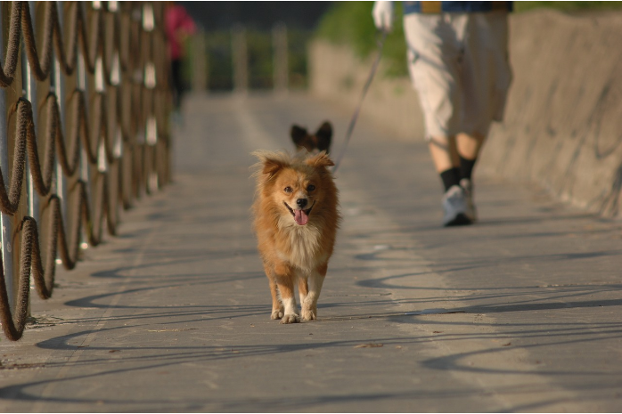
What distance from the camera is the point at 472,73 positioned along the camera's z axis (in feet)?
59.1

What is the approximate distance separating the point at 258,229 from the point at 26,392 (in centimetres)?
355

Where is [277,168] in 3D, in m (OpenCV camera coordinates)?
(-0.19, -0.22, 11.65)

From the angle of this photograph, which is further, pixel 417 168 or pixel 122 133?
pixel 417 168

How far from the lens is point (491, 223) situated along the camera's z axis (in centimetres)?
1789

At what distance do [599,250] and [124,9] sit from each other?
760cm

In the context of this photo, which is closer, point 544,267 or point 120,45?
point 544,267

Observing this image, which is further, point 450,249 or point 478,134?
point 478,134

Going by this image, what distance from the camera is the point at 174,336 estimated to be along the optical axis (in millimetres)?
10328

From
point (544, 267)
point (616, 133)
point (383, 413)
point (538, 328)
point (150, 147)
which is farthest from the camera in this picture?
point (150, 147)

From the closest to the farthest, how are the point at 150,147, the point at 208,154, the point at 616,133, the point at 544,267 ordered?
the point at 544,267
the point at 616,133
the point at 150,147
the point at 208,154

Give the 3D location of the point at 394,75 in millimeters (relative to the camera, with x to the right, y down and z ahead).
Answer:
(1537, -2433, 37469)

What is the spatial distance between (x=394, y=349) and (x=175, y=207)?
40.7 ft

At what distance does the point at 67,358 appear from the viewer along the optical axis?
31.0 ft

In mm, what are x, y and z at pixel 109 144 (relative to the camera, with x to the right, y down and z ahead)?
(-1780, -550, 17906)

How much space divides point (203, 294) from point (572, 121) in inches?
350

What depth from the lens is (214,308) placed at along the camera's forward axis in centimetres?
1170

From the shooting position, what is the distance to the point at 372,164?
29391 mm

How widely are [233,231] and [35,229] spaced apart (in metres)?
6.95

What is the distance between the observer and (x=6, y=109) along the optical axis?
10523 millimetres

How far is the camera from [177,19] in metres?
38.9

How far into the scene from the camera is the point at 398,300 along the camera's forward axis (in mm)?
11898

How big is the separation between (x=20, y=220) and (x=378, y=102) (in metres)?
37.7
